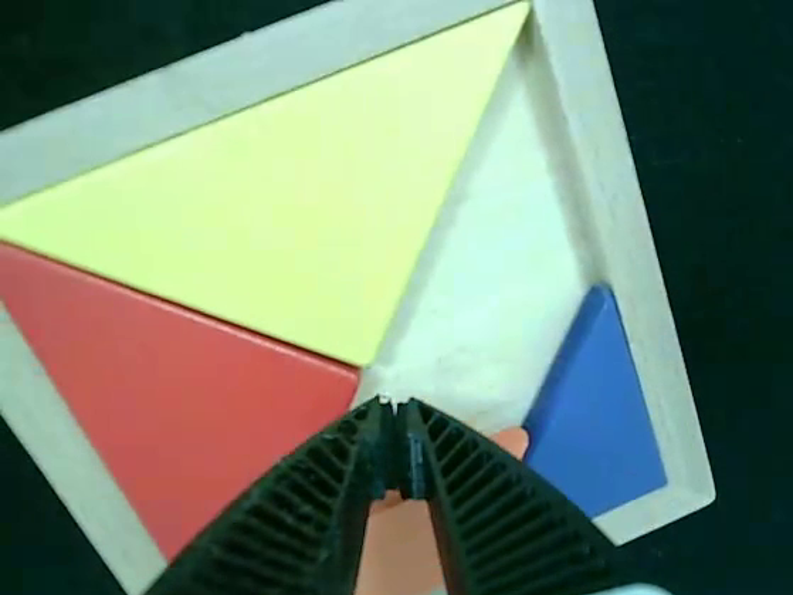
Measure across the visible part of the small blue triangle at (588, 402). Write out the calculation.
Actual size ≈ 2.7 cm
Endpoints: (525, 421), (640, 388)
Size in pixels = √((640 − 525)² + (421 − 388)²) = 120 px
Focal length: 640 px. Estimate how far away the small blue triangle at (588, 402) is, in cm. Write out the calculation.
Depth = focal length × actual size / size in pixels = 640 × 2.7 / 120 = 14.4 cm
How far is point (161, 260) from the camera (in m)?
0.118
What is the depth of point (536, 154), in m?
0.127
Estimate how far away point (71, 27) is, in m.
0.108
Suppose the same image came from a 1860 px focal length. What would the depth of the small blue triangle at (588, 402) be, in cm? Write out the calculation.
Depth = focal length × actual size / size in pixels = 1860 × 2.7 / 120 = 41.9 cm
